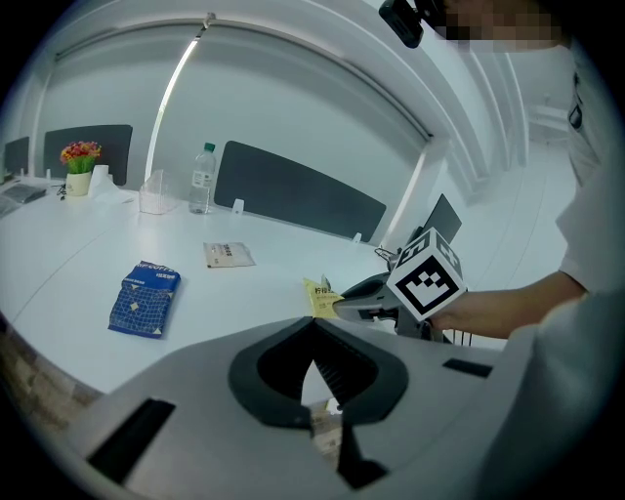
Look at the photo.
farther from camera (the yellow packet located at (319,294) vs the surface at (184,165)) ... the surface at (184,165)
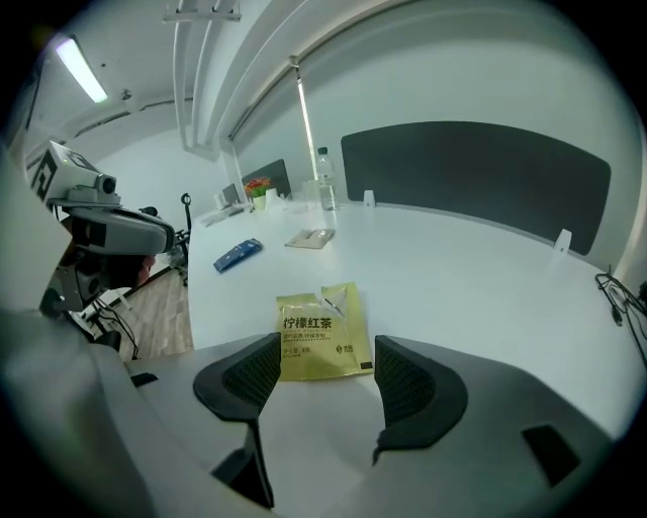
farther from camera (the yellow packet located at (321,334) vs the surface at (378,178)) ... the surface at (378,178)
